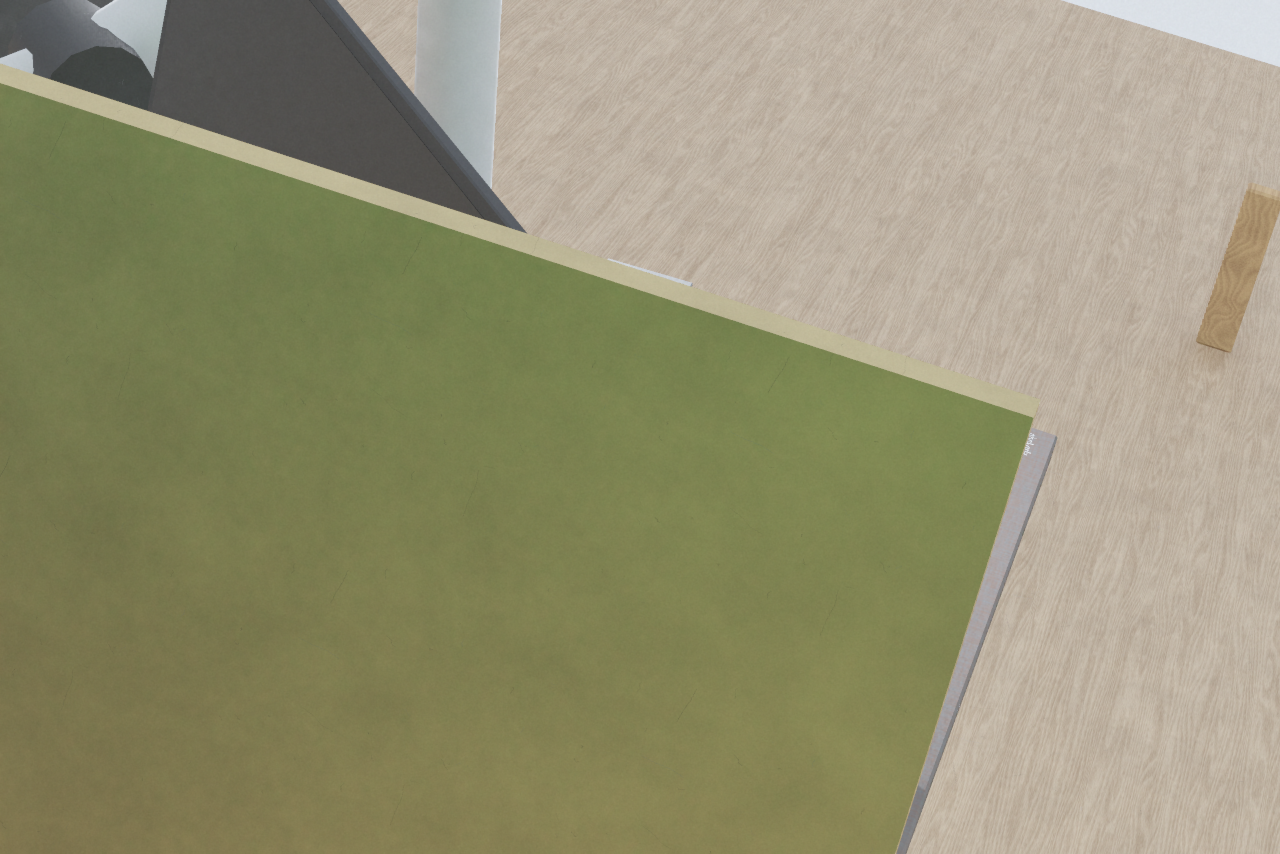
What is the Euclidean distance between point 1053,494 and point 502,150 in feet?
3.8 ft
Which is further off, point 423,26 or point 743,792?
point 423,26
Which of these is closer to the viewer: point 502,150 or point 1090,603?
point 1090,603
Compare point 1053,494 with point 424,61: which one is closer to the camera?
point 424,61
